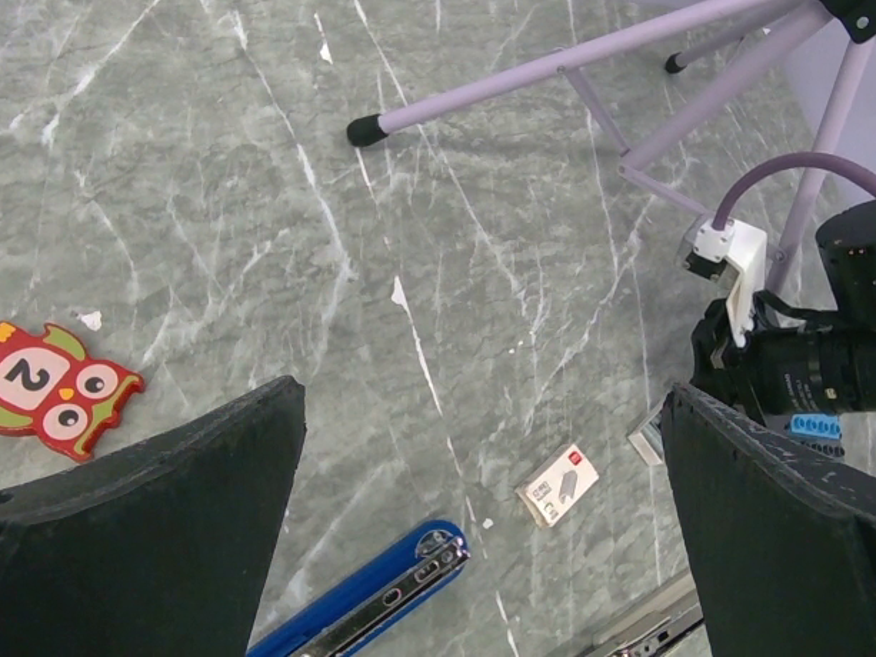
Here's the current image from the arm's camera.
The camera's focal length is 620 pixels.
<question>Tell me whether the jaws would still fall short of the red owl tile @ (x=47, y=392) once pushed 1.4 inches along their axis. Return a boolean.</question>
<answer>True</answer>
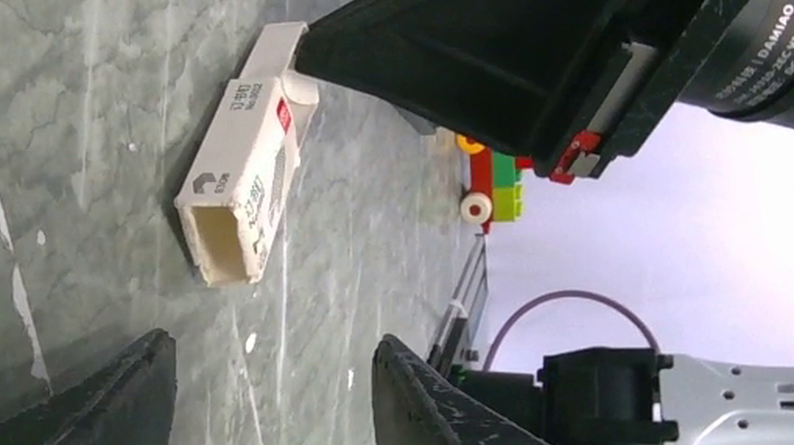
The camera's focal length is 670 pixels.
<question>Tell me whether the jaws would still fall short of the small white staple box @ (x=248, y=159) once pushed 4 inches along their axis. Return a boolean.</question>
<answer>False</answer>
